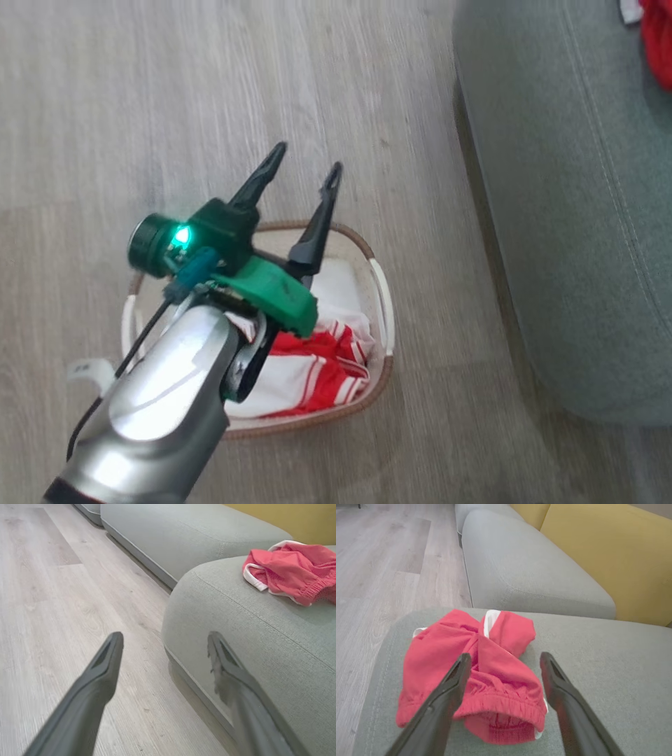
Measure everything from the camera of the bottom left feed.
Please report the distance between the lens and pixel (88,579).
41.6 inches
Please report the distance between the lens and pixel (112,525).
54.4 inches
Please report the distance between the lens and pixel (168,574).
38.1 inches
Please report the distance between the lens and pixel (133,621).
33.8 inches
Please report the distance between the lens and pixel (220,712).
19.1 inches
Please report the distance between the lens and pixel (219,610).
17.3 inches
